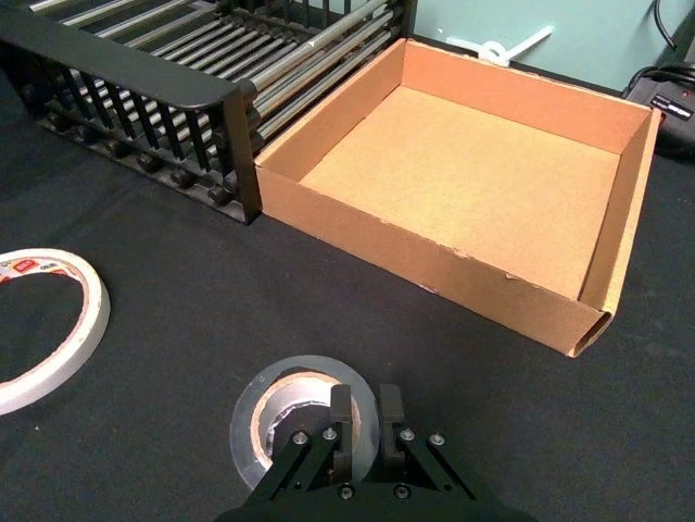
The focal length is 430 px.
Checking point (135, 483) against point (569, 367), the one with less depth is point (135, 483).
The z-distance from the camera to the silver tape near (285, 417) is 7.2 inches.
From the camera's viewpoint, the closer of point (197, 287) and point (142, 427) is point (142, 427).
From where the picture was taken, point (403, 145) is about 12.8 inches away.
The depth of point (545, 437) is 7.4 inches.
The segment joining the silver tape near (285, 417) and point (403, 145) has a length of 8.7 inches.
